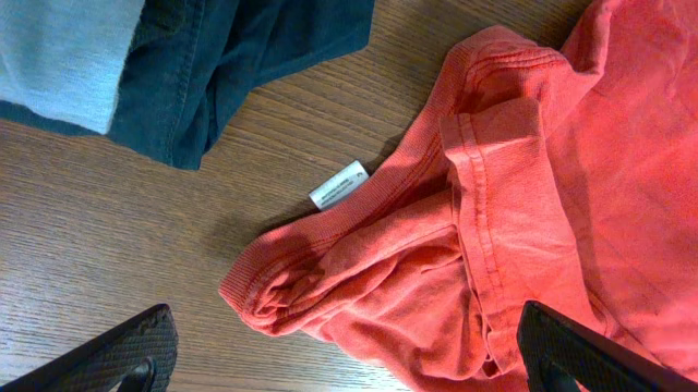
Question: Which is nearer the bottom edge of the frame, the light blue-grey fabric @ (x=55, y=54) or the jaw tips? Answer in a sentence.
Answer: The jaw tips are nearer the bottom of the frame than the light blue-grey fabric @ (x=55, y=54).

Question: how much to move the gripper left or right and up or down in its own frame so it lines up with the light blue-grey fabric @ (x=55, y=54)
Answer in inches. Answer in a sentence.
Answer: The alignment correction needed for the light blue-grey fabric @ (x=55, y=54) in the tool frame is 3.2 inches to the left and 2.5 inches up.

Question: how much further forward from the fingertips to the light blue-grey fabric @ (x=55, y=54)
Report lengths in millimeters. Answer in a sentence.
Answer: Projected onto the approach axis, the distance from the fingertips to the light blue-grey fabric @ (x=55, y=54) comes to 35 millimeters.

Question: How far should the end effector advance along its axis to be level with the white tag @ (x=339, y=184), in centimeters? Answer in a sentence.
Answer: Along where the gripper points, the separation between its tips and the white tag @ (x=339, y=184) is 10.9 centimeters.

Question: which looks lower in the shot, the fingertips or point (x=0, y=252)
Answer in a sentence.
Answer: In the shot, the fingertips appear lower than point (x=0, y=252).

